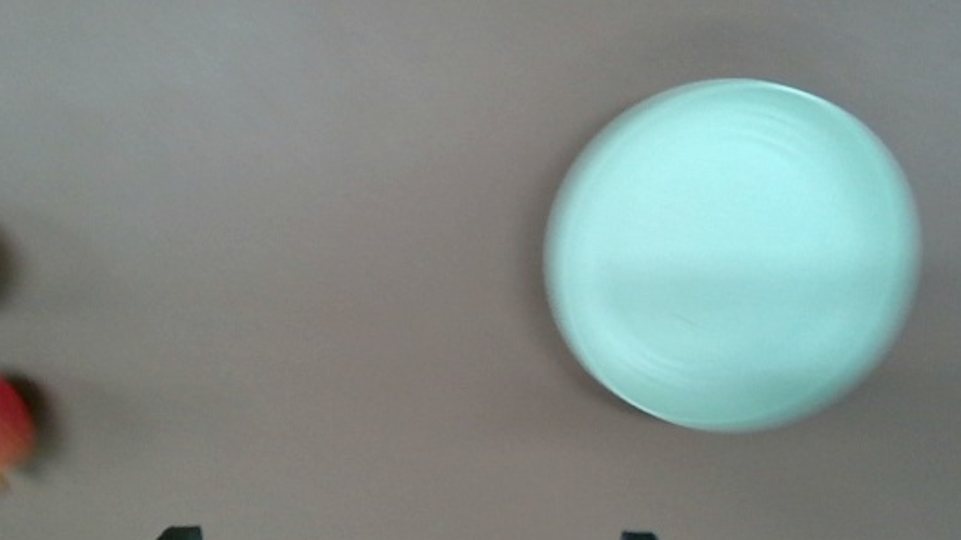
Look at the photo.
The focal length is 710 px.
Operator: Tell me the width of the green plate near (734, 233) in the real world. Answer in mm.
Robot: 240 mm
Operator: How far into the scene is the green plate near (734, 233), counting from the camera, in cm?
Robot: 46.2 cm
